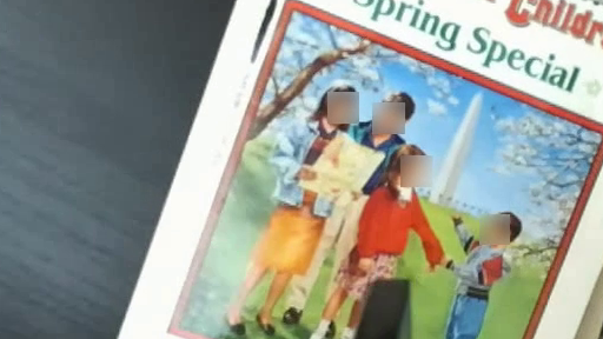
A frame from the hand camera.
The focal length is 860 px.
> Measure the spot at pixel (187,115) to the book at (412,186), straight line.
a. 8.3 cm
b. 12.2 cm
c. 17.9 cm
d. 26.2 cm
a
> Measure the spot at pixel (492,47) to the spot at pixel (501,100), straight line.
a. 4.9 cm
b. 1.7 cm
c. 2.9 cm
b
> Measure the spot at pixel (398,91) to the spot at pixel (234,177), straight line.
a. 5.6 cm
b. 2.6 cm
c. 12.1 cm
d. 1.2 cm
a
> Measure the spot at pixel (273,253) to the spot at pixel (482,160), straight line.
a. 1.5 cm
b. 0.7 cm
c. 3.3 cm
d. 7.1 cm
d
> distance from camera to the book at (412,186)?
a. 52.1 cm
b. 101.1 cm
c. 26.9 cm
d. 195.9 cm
c
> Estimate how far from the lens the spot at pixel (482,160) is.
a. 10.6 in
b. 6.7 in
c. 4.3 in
a
